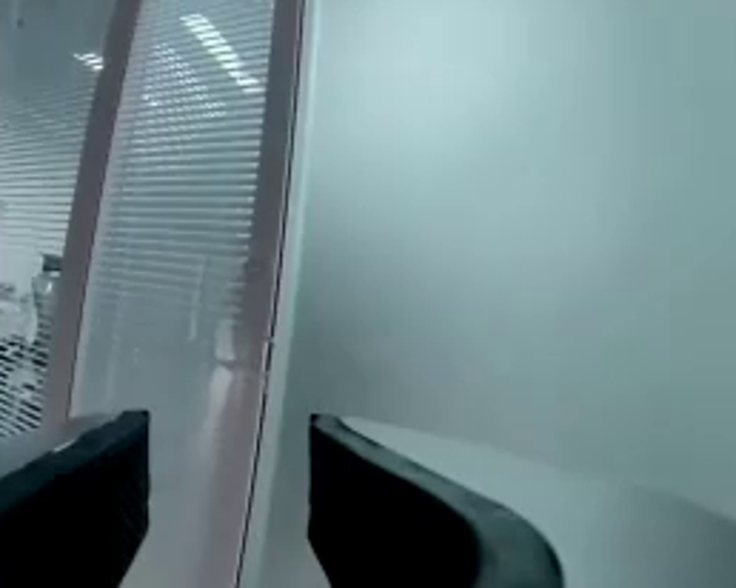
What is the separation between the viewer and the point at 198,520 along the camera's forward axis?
74.9cm

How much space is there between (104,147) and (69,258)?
26.8cm

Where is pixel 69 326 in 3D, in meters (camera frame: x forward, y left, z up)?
(0.781, 0.621, -0.096)

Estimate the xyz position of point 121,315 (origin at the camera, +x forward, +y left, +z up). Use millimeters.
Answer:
(786, 492, -61)

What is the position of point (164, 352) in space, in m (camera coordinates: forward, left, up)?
(0.769, 0.380, -0.125)

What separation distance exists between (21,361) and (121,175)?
524 mm

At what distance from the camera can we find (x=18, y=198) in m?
0.844

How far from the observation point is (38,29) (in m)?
0.870

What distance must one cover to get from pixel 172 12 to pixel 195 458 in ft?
3.219

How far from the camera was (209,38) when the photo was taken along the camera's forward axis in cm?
77.1

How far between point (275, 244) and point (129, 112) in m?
0.486

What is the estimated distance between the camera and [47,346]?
2.623ft

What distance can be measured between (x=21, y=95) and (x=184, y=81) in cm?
60.3

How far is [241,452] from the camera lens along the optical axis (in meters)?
0.740

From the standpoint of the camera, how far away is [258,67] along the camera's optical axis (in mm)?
750

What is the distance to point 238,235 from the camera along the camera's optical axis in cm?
74.8

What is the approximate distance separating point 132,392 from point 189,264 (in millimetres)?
290

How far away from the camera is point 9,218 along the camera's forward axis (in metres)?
0.845
